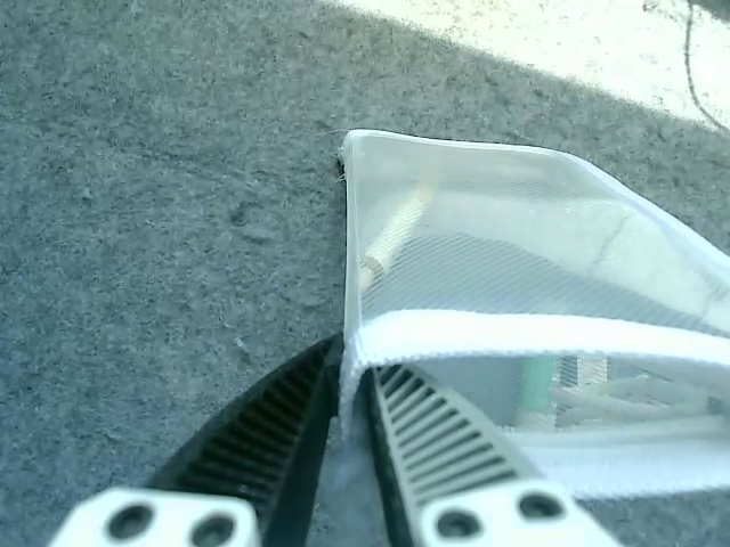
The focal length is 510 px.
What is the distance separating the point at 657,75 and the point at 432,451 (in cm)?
30.1

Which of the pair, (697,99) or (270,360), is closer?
(270,360)

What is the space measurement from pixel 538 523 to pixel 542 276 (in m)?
0.21

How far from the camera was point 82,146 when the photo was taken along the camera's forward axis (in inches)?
11.16

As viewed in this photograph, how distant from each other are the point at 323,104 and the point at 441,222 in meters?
0.10

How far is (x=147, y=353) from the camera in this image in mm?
272

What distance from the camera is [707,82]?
11.87 inches

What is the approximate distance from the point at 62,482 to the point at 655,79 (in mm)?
393

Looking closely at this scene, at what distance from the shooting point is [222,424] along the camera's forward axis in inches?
3.87

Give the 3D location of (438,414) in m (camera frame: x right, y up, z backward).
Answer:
(0.014, -0.028, -0.101)

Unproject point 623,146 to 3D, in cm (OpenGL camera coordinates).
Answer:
(14.7, 7.2, -29.5)

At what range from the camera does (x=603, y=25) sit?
303 millimetres

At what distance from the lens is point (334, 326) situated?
278 millimetres

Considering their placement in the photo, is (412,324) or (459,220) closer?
(412,324)

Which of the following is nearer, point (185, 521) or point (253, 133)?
point (185, 521)

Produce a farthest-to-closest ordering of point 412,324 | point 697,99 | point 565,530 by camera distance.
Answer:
1. point 697,99
2. point 412,324
3. point 565,530

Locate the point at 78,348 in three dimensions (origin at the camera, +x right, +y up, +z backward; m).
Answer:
(-0.151, -0.039, -0.271)

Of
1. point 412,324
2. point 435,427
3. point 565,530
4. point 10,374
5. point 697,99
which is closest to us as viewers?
point 565,530

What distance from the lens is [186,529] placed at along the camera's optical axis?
0.228ft

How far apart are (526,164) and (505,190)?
21 mm

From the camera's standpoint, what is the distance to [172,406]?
27.0 centimetres

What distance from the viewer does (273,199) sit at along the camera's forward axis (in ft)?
0.93

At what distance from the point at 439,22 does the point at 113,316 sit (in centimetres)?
24.5
